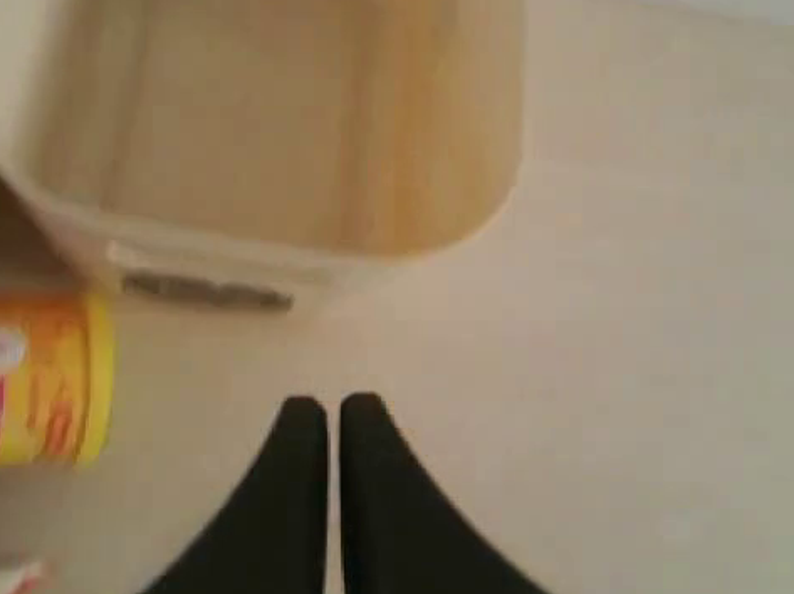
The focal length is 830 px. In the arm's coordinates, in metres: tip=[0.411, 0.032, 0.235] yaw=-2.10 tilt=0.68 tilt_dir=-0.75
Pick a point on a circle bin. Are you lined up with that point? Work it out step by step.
Circle bin: at (237, 74)
Going straight down, the gripper lands at: (221, 478)
Gap right in the image ≈ -0.004 m
Gap up in the image ≈ 0.187 m
Image right, in the arm's axes = (cos(yaw), sin(yaw)) = (cos(-2.10), sin(-2.10)) = (-0.505, -0.863)
Image up, in the arm's axes = (-sin(yaw), cos(yaw)) = (0.863, -0.505)
Move = gap right × image right + gap up × image up = -0.004 × (-0.505, -0.863) + 0.187 × (0.863, -0.505) = (0.163, -0.091) m
New position = tip + move = (0.411, 0.032) + (0.163, -0.091) = (0.574, -0.059) m
Distance to move = √(0.163² + (-0.091)²) = 0.187 m
Lined up (within 0.02 m)? 0.187 ≥ 0.02, so no
